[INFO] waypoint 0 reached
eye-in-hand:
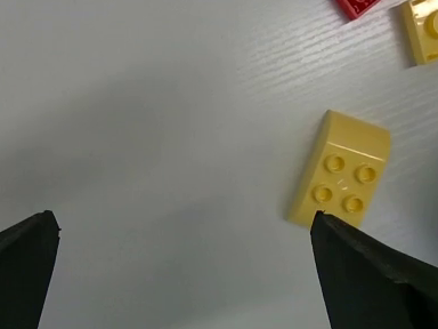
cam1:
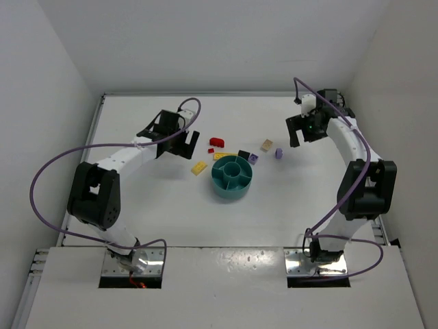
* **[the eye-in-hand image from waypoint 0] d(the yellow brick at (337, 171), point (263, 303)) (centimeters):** 8.9
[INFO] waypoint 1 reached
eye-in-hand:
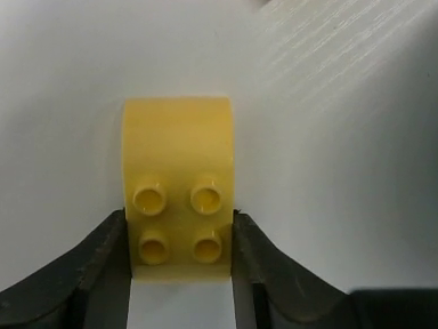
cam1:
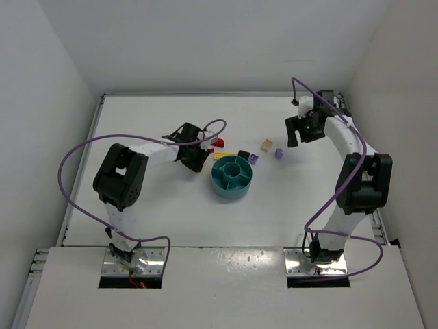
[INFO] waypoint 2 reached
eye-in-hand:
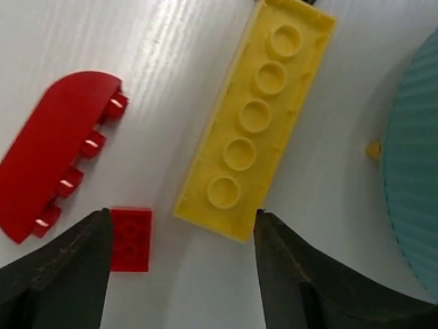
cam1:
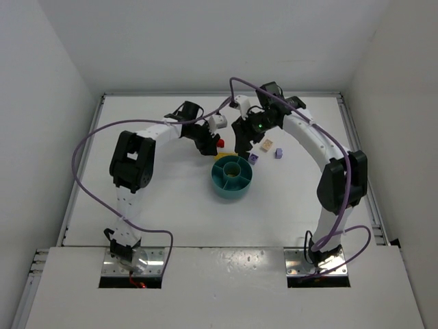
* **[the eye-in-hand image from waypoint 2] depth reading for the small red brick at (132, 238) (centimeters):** 17.2
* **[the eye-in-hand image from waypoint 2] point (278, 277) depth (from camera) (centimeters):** 10.6
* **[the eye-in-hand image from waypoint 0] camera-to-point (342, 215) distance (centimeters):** 22.4
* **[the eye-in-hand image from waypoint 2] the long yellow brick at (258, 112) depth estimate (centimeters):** 17.7
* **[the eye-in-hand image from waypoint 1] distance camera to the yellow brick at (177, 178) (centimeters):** 12.5
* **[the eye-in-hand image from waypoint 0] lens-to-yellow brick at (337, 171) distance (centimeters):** 21.7
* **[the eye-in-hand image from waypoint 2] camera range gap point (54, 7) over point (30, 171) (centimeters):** 2.6
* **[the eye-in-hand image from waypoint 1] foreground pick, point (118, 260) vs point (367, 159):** point (118, 260)
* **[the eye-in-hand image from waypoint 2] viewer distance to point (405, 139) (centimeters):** 16.0
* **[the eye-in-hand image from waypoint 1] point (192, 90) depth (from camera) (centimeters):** 13.5
